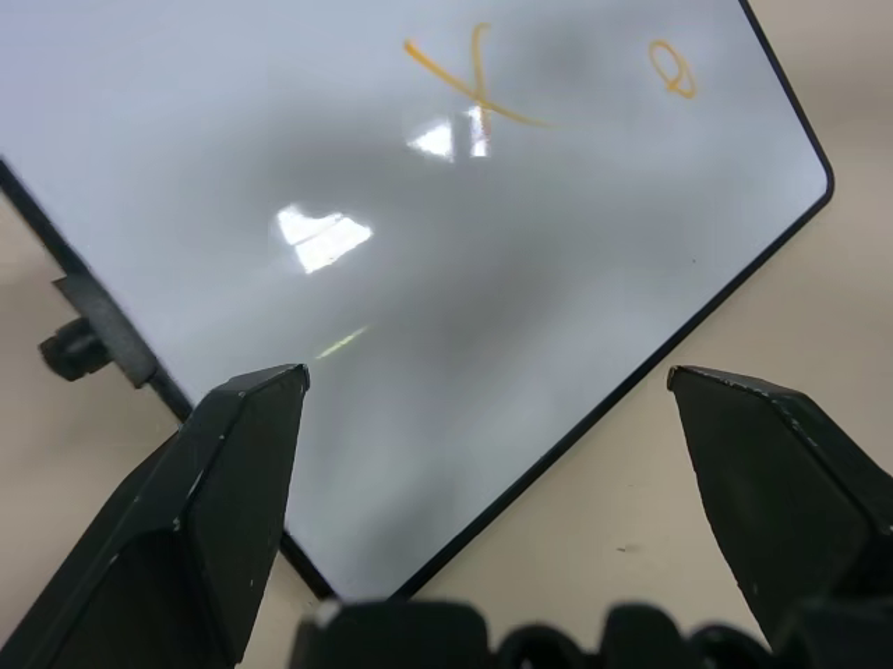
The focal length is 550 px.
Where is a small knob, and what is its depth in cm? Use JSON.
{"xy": [70, 347], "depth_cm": 12.8}
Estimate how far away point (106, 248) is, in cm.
13.2
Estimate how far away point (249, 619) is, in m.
0.073
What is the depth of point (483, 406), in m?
0.175
